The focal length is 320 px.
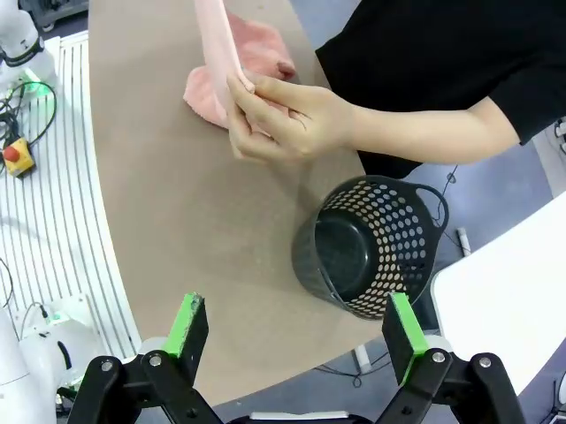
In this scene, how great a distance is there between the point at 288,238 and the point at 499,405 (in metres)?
0.618

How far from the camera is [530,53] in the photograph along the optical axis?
360 mm

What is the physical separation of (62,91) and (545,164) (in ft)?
12.425

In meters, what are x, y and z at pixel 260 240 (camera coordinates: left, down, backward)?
(0.050, 0.047, -0.665)

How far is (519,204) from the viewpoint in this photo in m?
2.239

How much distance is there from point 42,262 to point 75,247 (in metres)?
0.109

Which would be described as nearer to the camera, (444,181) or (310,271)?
(310,271)

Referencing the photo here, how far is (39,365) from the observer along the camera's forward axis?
391 mm

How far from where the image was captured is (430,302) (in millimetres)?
1264

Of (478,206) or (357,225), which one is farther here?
(478,206)

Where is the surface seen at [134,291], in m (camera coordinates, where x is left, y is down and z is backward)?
(0.297, 0.145, -0.579)

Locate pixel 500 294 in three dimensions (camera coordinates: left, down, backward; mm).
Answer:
(-679, 241, -830)

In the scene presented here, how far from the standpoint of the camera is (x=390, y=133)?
0.394m

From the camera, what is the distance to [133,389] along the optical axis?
0.088 meters

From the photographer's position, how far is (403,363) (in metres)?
0.105

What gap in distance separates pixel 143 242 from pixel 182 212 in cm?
10.1

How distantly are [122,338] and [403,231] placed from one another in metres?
0.687

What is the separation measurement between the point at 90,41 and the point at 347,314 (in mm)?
944

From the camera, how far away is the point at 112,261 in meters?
0.696

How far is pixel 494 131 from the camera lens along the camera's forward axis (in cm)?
43.5

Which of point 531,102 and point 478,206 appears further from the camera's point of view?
point 478,206

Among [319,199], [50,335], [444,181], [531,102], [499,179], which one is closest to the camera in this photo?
[531,102]

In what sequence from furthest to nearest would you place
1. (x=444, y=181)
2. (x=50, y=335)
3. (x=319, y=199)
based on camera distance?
(x=444, y=181) → (x=319, y=199) → (x=50, y=335)
